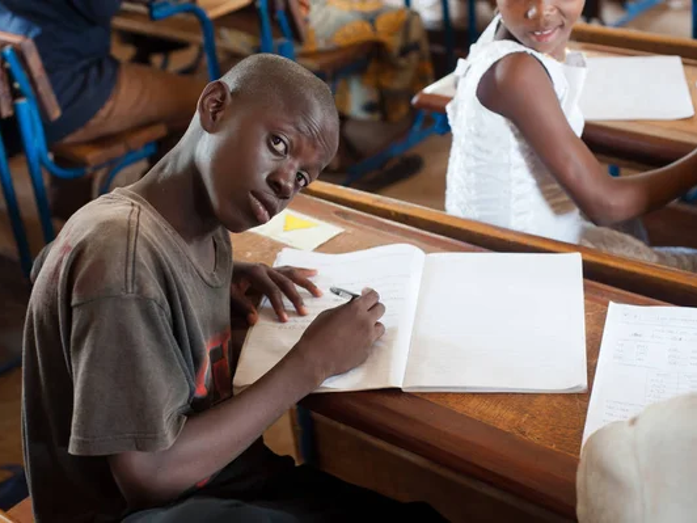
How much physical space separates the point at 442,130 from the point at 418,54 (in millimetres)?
1554

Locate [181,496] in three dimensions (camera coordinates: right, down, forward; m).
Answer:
(-0.20, 0.29, 1.14)

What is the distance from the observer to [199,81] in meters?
3.06

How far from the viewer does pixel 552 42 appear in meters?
1.69

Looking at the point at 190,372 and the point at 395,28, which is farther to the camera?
the point at 395,28

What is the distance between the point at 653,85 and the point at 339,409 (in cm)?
125

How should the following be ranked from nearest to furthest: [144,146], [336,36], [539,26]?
[539,26]
[144,146]
[336,36]

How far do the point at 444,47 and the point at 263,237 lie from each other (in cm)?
312

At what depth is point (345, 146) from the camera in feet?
12.1

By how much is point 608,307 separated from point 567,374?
18 cm

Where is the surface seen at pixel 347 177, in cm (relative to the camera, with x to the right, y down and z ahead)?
(0, -32, 358)

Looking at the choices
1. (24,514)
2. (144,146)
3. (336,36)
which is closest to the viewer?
(24,514)

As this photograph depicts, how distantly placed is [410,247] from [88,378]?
0.62 meters

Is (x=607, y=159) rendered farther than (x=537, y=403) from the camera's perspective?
Yes

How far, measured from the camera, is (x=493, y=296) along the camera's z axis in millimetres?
1335

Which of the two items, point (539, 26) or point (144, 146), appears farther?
point (144, 146)

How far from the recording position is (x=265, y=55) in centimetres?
116

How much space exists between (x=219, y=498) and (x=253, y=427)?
9 cm

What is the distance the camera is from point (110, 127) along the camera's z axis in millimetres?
2826

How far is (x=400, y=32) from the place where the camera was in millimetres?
3598

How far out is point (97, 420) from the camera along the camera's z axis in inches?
38.9

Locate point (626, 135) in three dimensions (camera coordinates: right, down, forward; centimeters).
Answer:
(56, -25, 187)

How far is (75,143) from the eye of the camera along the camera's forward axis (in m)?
2.79
